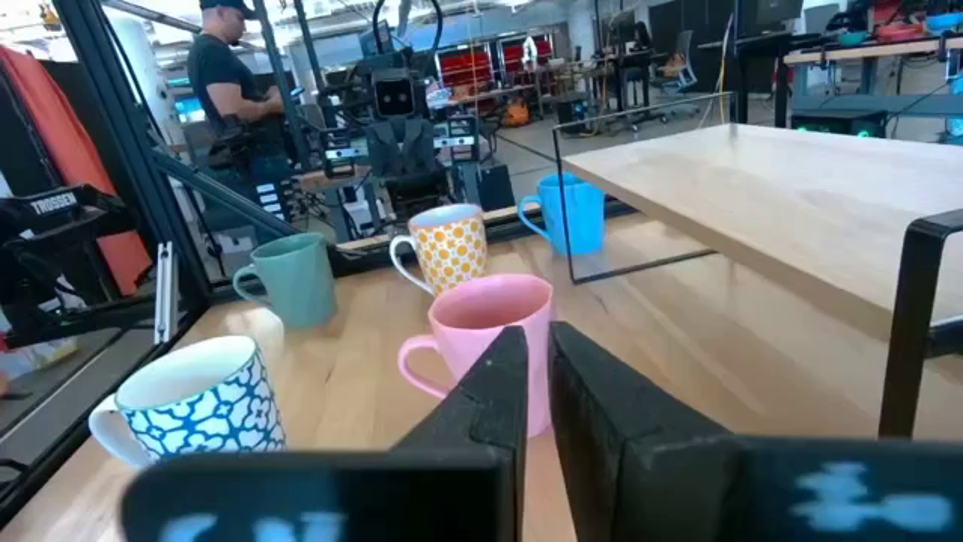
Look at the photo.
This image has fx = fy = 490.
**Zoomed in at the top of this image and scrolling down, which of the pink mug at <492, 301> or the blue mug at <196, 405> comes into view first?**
The pink mug

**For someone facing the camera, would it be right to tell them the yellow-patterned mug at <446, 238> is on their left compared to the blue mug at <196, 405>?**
Yes

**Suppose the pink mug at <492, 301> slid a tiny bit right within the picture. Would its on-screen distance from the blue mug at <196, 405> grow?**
Yes

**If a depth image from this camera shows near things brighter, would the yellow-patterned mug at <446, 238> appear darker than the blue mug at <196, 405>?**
Yes

